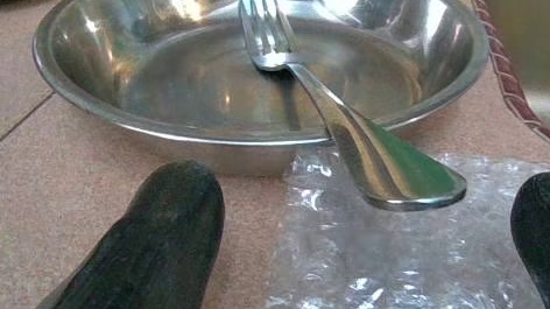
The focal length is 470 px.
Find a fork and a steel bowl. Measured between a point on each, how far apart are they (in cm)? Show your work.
Fork: pixel (394, 174), depth ≈ 9.5 cm
Steel bowl: pixel (142, 48), depth ≈ 20.6 cm
Difference in the image plane ≈ 11.3 cm
Depth difference = 20.6 - 9.5 = 11.1 cm
Distance = √(difference in the image plane² + depth difference²) = √(11.3² + 11.1²) = 15.8 cm
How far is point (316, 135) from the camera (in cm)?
12.3
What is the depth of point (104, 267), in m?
0.07
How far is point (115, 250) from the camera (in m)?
0.07
